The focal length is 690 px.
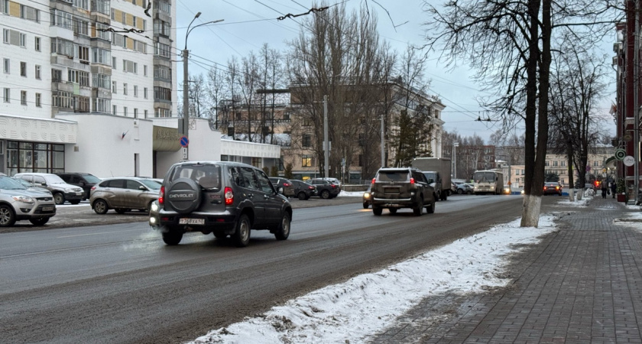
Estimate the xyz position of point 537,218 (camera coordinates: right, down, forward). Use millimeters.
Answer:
(6145, 1311, 19625)

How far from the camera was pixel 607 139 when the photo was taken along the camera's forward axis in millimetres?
60625

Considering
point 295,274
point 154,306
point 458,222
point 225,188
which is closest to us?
point 154,306

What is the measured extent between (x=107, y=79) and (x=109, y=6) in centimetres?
717

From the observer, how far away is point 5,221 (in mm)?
20562

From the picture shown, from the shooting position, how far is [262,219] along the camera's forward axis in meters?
15.4

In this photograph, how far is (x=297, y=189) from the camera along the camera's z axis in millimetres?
50094

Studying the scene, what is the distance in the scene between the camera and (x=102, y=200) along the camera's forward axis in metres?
28.4

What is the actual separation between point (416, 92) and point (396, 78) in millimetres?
5305

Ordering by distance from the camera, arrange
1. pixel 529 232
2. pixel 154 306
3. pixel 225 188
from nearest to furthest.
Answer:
pixel 154 306 → pixel 225 188 → pixel 529 232

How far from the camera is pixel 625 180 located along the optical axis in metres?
44.0

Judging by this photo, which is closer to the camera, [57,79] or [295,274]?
[295,274]

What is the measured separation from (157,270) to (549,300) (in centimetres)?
580

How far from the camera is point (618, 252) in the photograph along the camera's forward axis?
13.3 m

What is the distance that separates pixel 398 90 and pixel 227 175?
5933 cm

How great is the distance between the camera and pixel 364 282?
8609mm

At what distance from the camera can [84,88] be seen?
66.1 m

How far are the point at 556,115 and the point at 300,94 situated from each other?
95.0ft

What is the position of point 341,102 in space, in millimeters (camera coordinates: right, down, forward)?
(1793, -6122, 61250)

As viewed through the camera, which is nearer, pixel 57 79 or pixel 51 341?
pixel 51 341

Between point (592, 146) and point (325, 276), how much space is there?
184 ft

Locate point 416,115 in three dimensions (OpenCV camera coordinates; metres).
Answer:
(10.45, -6.20, 75.38)

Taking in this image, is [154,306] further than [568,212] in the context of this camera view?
No
